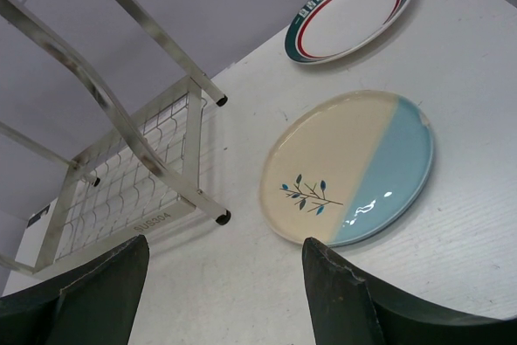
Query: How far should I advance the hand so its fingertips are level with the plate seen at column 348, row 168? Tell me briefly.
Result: That'd be 20.2cm.
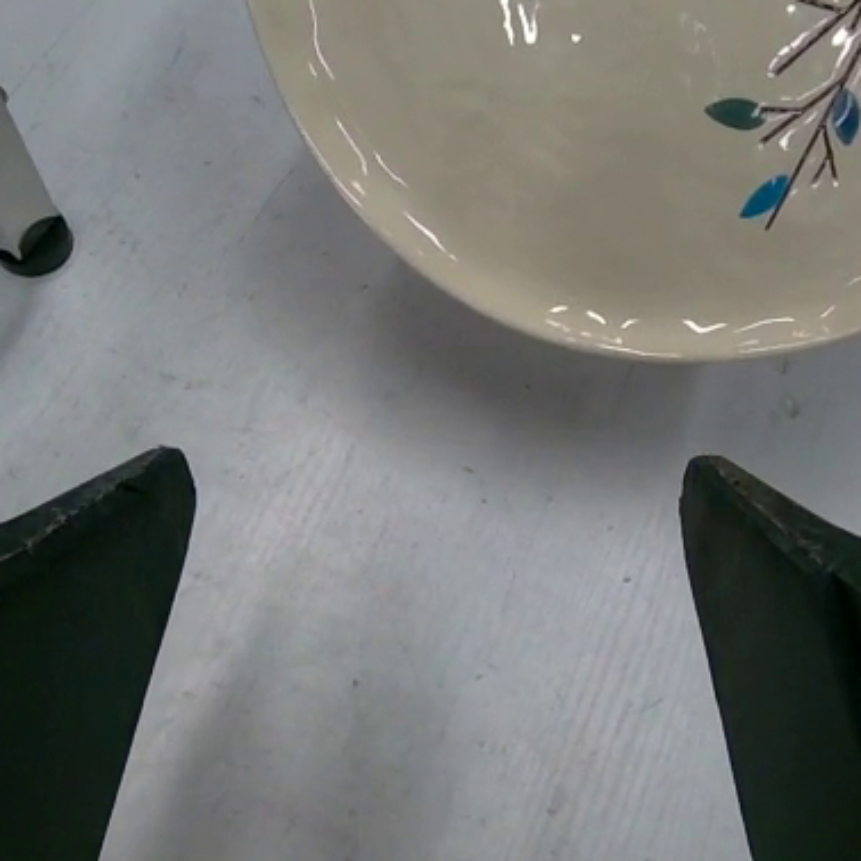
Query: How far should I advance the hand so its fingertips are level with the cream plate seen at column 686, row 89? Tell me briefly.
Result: That'd be 9.4cm.
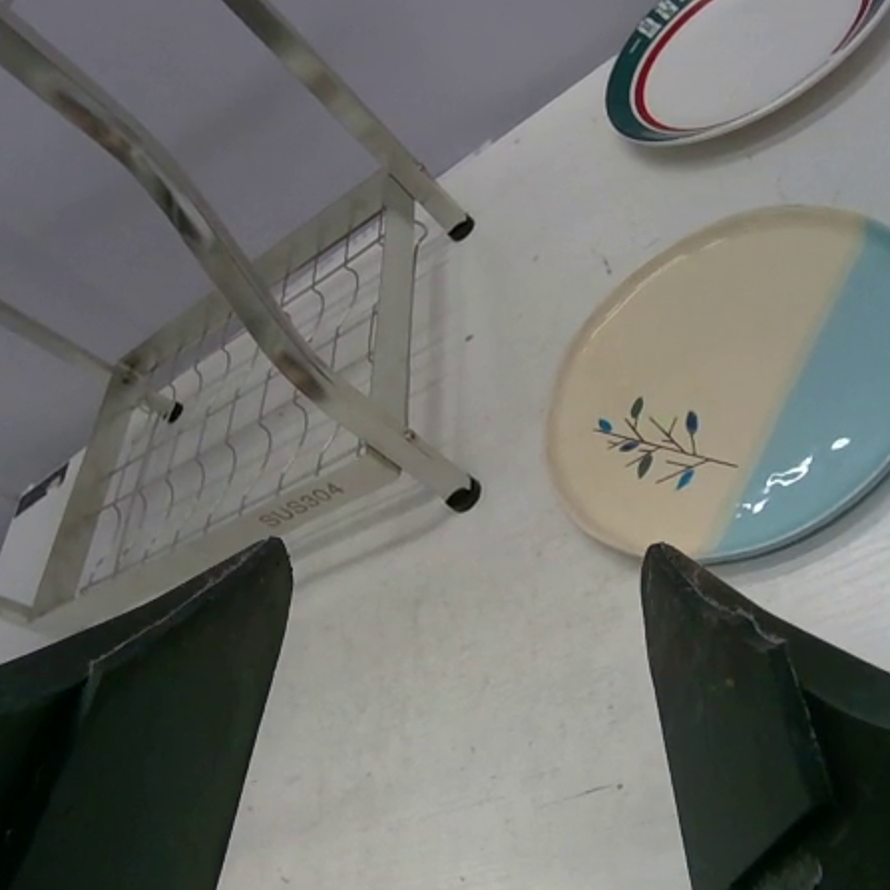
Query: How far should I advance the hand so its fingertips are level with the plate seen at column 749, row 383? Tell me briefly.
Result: That'd be 20.2cm.
